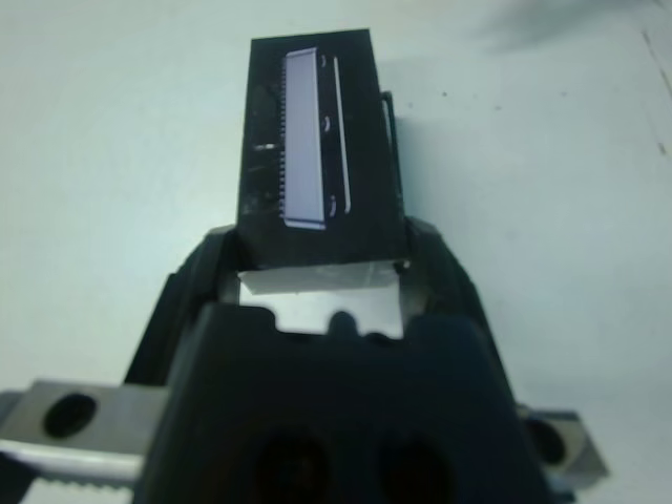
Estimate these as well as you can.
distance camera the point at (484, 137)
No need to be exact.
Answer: 180 millimetres
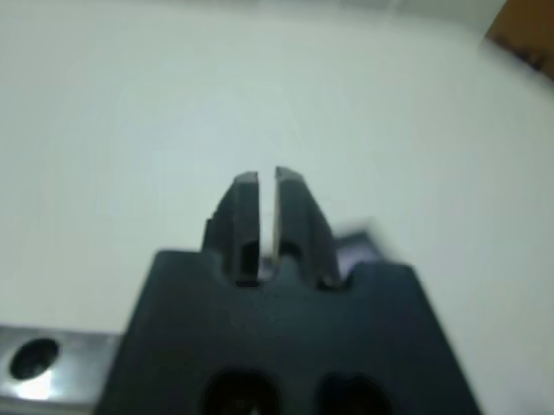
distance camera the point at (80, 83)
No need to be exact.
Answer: 255 millimetres
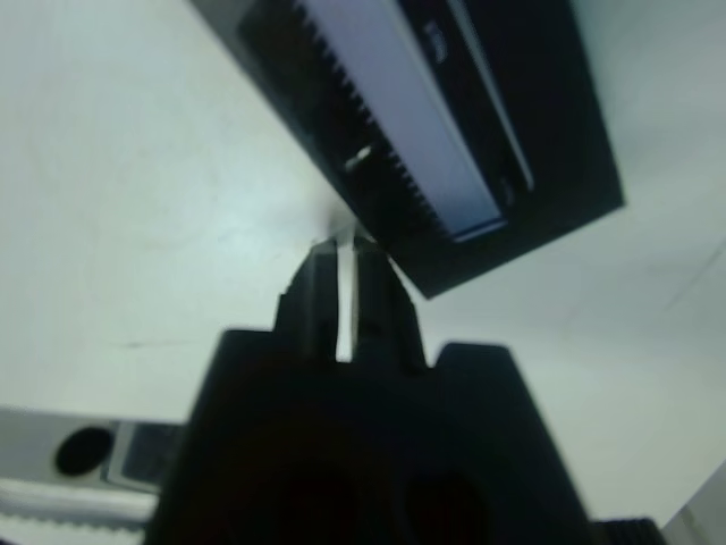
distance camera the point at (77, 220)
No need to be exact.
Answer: 117 millimetres
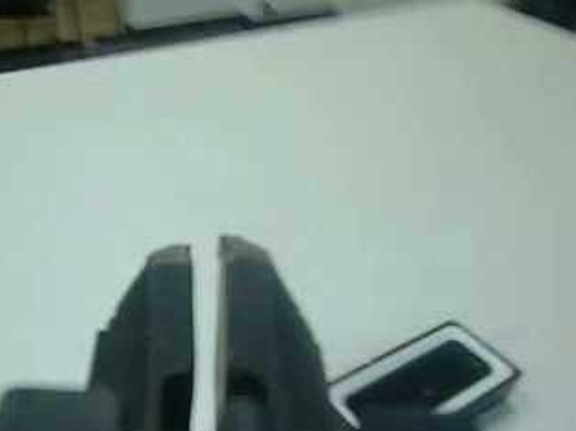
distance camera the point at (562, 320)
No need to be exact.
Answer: 386 millimetres
